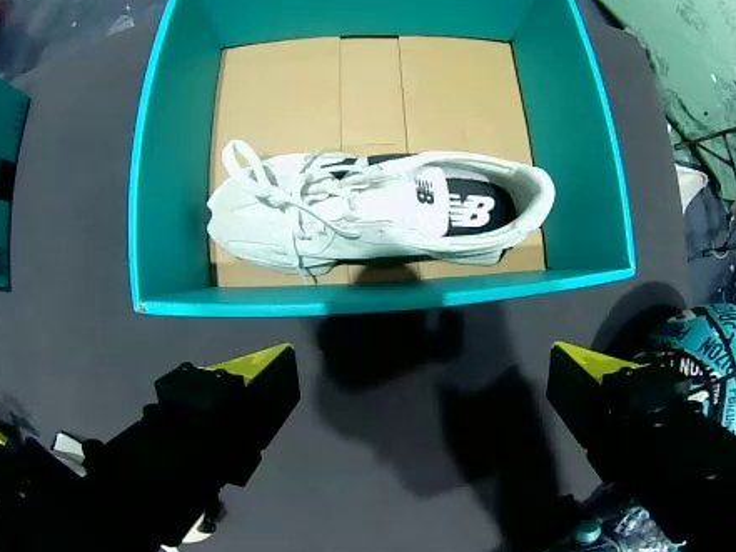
- point (364,466) distance to camera (inches): 13.9
- point (186,337) depth (inches): 13.5
- point (424,367) ↔ point (663,132) distance (inches): 19.1
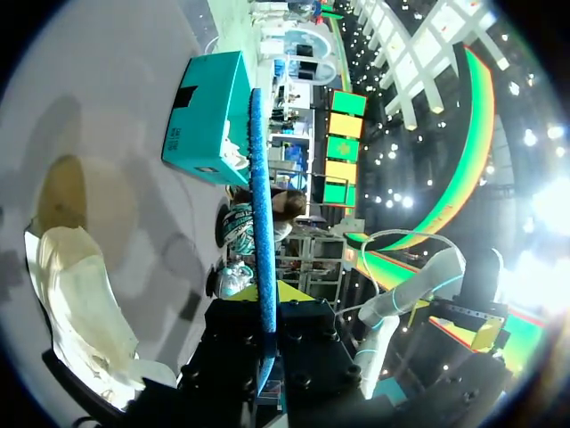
- point (360,227) distance to camera (inches): 270.6
- point (145,341) depth (inches): 9.8
- point (388,83) ↔ point (145,341) distance (inches): 307.3
